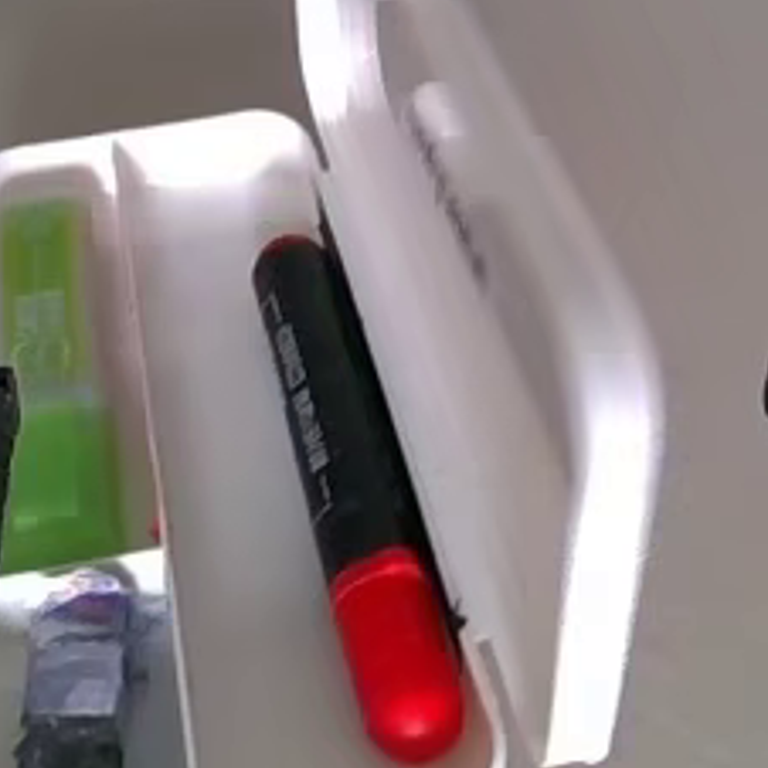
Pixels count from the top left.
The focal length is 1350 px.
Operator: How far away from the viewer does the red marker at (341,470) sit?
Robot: 10.0 inches
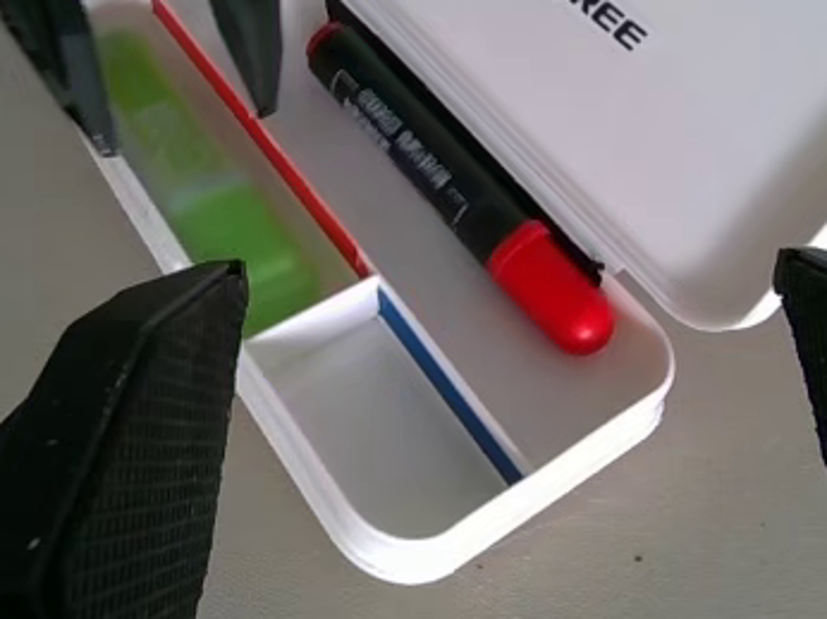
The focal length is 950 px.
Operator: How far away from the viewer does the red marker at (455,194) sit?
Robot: 11.9 inches
